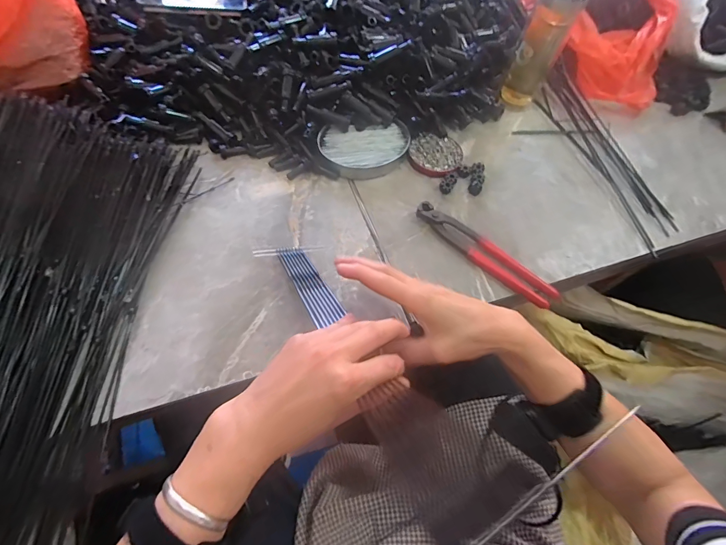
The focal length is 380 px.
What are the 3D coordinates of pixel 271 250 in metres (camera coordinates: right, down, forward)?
(-0.117, -0.027, 0.477)

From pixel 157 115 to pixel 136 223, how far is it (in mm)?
178

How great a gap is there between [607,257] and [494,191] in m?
0.169

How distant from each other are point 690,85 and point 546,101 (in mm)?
248

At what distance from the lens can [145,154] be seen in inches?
19.40

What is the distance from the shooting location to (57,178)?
1.401ft

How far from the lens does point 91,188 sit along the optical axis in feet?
1.450

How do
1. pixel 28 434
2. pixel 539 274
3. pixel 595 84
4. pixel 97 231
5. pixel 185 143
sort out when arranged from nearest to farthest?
pixel 28 434 → pixel 97 231 → pixel 539 274 → pixel 185 143 → pixel 595 84

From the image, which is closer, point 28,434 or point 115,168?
point 28,434

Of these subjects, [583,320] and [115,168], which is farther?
[583,320]

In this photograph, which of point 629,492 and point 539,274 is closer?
point 629,492

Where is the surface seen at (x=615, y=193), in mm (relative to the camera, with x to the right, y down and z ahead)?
(364, -113, 568)

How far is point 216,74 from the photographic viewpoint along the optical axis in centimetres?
55.2

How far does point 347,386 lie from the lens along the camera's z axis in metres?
0.263

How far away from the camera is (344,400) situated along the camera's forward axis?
0.262 meters

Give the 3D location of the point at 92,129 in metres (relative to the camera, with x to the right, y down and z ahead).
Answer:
(-0.357, -0.188, 0.483)

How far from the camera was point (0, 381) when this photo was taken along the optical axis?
1.125ft

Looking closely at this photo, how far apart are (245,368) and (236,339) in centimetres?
3.7

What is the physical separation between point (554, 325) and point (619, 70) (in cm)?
42.9

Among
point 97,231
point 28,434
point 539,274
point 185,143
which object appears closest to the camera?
point 28,434

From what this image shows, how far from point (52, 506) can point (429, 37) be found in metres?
0.742

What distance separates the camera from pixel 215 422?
272 millimetres

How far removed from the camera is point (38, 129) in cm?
45.1
